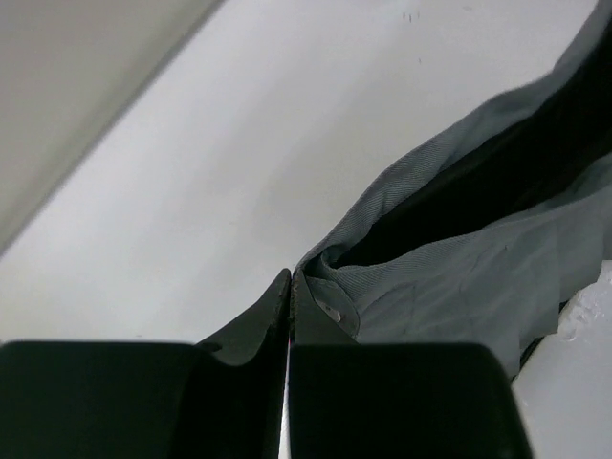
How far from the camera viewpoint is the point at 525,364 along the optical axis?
0.46m

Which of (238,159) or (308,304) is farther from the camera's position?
(238,159)

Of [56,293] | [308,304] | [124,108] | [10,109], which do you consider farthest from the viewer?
[124,108]

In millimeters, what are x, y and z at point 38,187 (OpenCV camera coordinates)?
(-445, -75, 618)

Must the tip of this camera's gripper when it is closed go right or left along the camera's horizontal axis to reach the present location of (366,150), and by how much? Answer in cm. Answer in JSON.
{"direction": "right", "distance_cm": 9.6}

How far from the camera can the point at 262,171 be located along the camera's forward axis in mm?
576

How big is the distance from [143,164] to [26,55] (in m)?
0.20

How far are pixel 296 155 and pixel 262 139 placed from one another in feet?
0.21

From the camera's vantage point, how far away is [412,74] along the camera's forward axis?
57.2 cm

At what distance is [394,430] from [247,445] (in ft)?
0.13

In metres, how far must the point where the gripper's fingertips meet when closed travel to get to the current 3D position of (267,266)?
0.40

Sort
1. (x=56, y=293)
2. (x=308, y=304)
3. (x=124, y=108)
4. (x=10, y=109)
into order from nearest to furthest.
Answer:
1. (x=308, y=304)
2. (x=10, y=109)
3. (x=56, y=293)
4. (x=124, y=108)

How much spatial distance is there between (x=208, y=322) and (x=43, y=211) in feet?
1.15

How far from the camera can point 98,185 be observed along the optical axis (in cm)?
61.5

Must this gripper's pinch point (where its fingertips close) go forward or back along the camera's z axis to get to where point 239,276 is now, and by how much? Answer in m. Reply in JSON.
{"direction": "forward", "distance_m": 0.396}

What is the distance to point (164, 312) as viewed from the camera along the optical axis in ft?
1.81

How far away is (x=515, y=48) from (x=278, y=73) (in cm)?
36.3

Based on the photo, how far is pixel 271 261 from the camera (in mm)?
542

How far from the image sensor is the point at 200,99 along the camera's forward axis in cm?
62.1

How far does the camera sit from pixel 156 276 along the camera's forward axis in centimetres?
56.6

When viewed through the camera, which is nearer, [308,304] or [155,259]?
[308,304]

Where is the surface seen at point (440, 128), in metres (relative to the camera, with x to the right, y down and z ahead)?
(0.196, -0.153, 0.547)

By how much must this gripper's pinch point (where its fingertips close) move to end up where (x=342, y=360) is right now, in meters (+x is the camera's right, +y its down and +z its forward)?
(0.009, -0.005, -0.116)

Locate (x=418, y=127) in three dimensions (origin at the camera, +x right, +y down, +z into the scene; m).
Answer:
(0.165, -0.155, 0.551)

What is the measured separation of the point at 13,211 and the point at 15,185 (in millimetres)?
53

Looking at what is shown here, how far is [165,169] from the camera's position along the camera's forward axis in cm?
60.2
